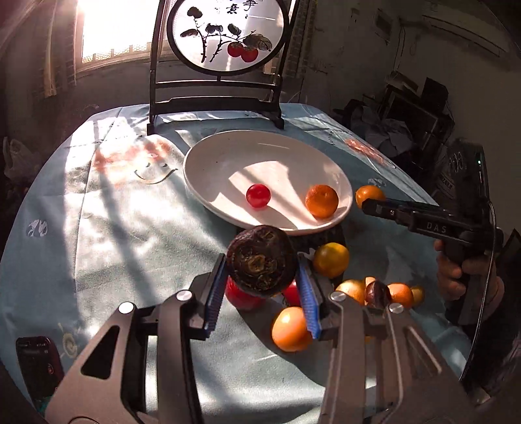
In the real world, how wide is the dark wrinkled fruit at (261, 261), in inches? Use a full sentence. Side to side, the width of the dark wrinkled fruit at (261, 261) is about 1.6 in.
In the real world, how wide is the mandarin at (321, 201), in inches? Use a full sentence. Side to side, the width of the mandarin at (321, 201) is about 1.8 in.
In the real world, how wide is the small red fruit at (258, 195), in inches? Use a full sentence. Side to side, the width of the small red fruit at (258, 195) is about 1.2 in.
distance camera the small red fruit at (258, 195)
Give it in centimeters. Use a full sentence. Seen from the camera, the small red fruit at (258, 195) lies at a depth of 24.7 cm.
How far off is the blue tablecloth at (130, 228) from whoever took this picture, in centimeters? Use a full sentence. In camera coordinates, the blue tablecloth at (130, 228) has a depth of 19.9 cm.
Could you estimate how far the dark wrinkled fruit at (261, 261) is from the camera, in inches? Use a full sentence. Relative to the camera, the dark wrinkled fruit at (261, 261) sits at a depth of 4.2 in.
